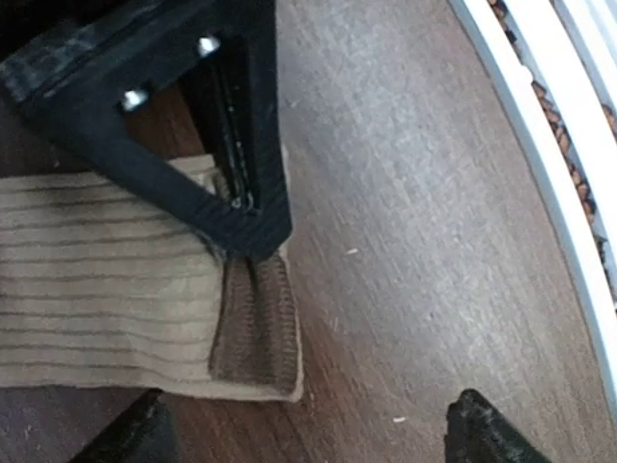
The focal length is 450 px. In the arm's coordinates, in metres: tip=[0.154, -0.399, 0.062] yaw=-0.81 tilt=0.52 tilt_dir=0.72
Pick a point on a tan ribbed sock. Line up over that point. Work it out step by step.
Tan ribbed sock: at (60, 280)
Spot straight below the gripper: (306, 356)
Gap right in the picture ≈ -0.085 m
Gap up in the picture ≈ 0.023 m
Picture right, in the arm's axes = (cos(yaw), sin(yaw)) = (cos(-0.81), sin(-0.81)) = (0.689, -0.724)
Picture up, in the arm's axes = (-sin(yaw), cos(yaw)) = (0.724, 0.689)
Move = gap right × picture right + gap up × picture up = -0.085 × (0.689, -0.724) + 0.023 × (0.724, 0.689) = (-0.042, 0.077) m
Goal = tip + move = (0.154, -0.399) + (-0.042, 0.077) = (0.112, -0.322) m
Distance to move = √((-0.042)² + 0.077²) = 0.088 m
Already lined up (within 0.02 m)? 0.088 ≥ 0.02, so no
